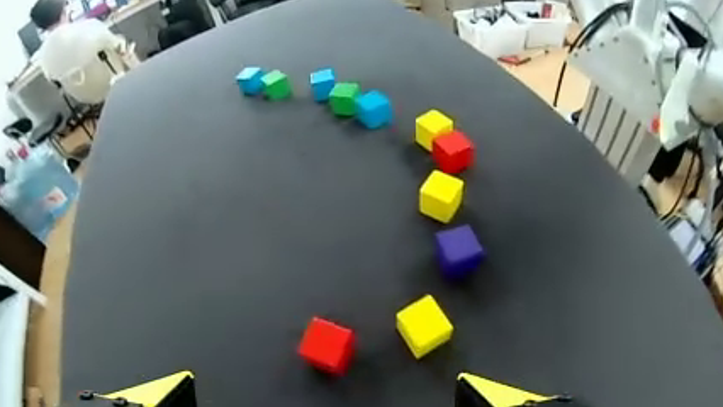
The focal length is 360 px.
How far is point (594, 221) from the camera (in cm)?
28.2
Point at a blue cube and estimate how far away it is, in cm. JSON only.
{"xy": [460, 253], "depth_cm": 26.6}
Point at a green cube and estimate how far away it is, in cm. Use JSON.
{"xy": [343, 97], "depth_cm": 40.8}
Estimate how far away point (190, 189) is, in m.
0.416
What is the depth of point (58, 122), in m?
1.797
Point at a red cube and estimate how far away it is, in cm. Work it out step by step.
Pixel: (328, 341)
Opposite edges: (319, 366), (337, 324)
Span in pixels = sqrt((337 - 319)^2 + (366 - 324)^2) = 46 px
Real span ≈ 3.3 cm
Distance from the camera = focal length * real span / span in pixels = 360 * 3.3 / 46 = 25.8 cm
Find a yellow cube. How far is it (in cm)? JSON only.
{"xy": [426, 326], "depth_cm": 24.2}
